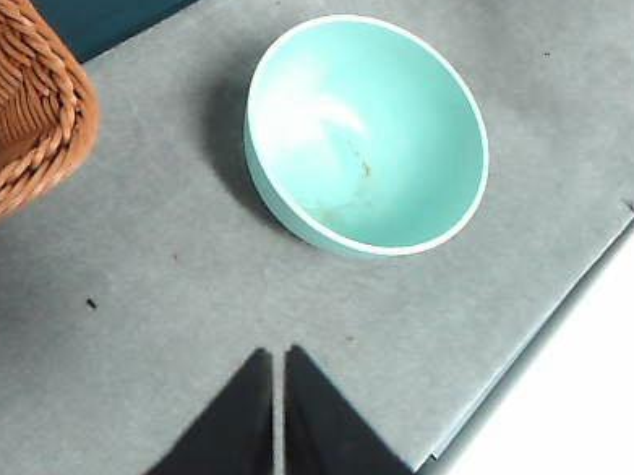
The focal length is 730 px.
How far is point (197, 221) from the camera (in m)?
0.350
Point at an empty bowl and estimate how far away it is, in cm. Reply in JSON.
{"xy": [365, 135], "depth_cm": 40.0}
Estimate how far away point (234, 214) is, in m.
0.358
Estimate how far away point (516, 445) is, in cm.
36.4
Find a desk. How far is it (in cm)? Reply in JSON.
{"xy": [156, 339], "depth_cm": 32.4}
